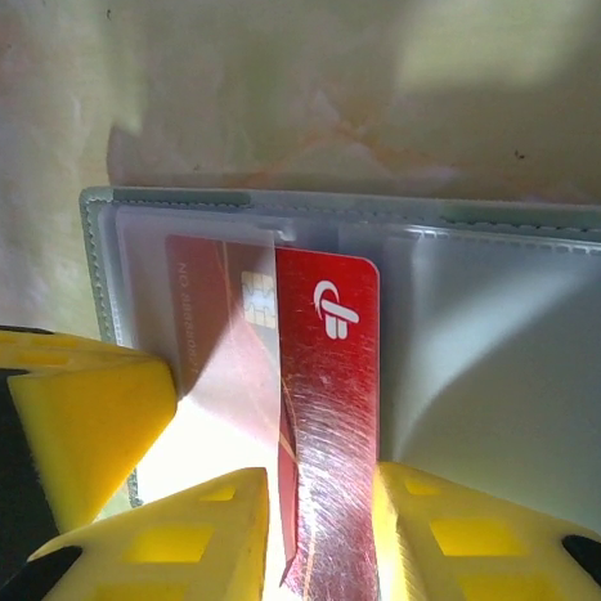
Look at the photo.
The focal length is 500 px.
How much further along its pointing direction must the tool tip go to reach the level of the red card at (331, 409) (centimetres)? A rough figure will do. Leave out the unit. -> 1
